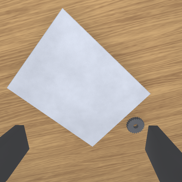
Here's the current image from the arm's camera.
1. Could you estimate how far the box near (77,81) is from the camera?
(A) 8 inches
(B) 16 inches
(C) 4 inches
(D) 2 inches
(A)
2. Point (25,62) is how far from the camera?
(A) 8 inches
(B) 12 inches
(A)
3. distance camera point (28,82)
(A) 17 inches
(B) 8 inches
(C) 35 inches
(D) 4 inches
(B)
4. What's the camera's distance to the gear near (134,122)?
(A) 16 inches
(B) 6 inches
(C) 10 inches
(C)
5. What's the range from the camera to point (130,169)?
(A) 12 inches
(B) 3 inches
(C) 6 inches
(A)
